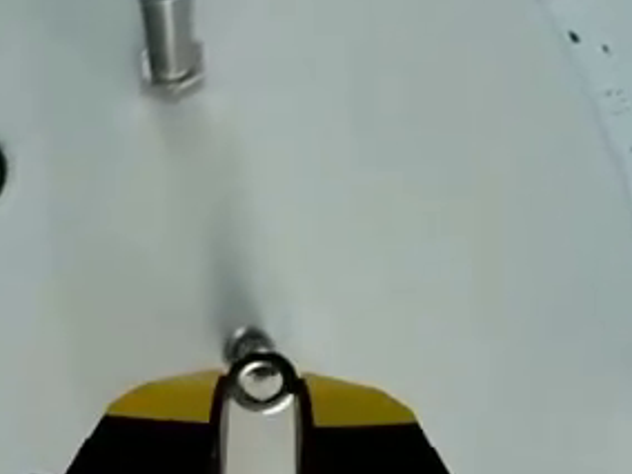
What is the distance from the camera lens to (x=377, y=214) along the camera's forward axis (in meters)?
0.21

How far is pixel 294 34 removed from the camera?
22.0 centimetres

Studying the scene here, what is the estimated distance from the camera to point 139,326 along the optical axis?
181mm

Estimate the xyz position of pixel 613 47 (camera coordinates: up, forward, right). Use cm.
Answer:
(12.9, 28.5, 23.0)

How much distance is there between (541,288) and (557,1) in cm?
20.4

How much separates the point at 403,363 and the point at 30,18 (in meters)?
0.25

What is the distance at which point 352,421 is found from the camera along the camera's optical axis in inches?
3.77

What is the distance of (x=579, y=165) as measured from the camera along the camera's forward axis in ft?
0.82

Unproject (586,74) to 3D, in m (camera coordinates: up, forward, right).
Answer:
(0.100, 0.269, 0.187)

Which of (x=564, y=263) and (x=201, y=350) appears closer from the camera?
(x=201, y=350)

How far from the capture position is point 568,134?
0.830 ft

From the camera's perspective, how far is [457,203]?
22.5 centimetres

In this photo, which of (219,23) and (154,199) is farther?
(219,23)

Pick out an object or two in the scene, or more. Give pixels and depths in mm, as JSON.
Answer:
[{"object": "small washer", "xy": [263, 383], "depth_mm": 122}, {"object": "large bolt", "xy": [163, 30], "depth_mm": 155}]

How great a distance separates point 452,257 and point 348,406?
0.439 feet

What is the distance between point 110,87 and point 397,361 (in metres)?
0.18

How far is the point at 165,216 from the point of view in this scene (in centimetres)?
19.0

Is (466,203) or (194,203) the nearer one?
(194,203)
